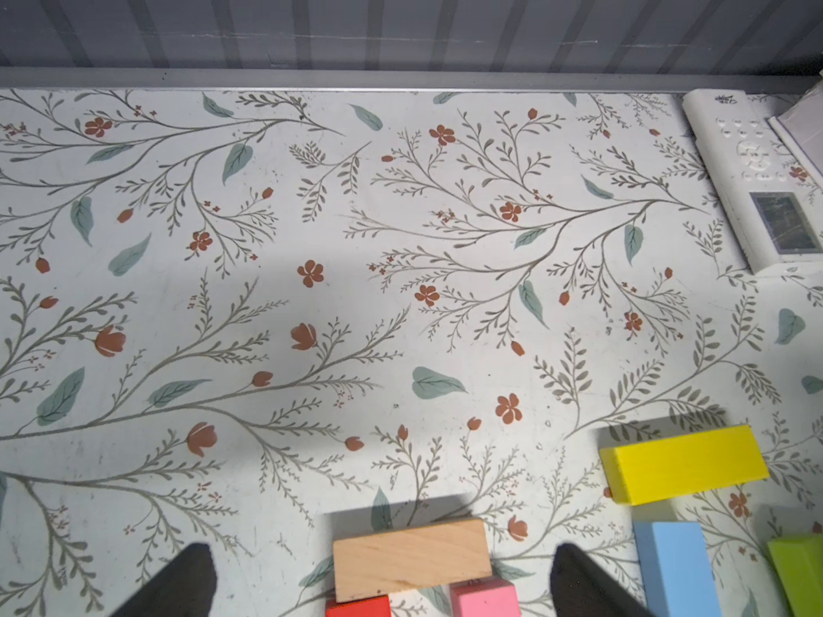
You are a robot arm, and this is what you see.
1. How far do I shift left or right to line up with the white remote at (772, 216)? In cm, please. Answer in JSON. Count left as positive.
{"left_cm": -28.2}
2. Looking at the image, is the light blue block at (677, 571) situated on the gripper's left or right? Answer in JSON.
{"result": "right"}
3. Where along the depth axis is the white remote at (772, 216), counting from the camera? In cm, please. Answer in JSON.
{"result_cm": 27.7}
4. I need the approach-axis distance from the fingertips to the lime green rectangular wooden block at (803, 555). In cm, please. Answer in JSON.
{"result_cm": 6.8}
5. Figure out whether the lime green rectangular wooden block at (803, 555) lies left or right of the hand. Answer in JSON.
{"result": "right"}
6. Tell me whether the yellow rectangular wooden block at (662, 469) is left or right of the end effector. Answer in JSON.
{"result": "right"}
7. If the hand keeps moving straight where it points, how far until the fingertips are level with the yellow rectangular wooden block at (662, 469)? In cm, please. Answer in JSON.
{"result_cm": 9.7}
8. Estimate how far from the lens the light blue block at (677, 571) is. In cm, please. Answer in JSON.
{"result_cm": 19.5}
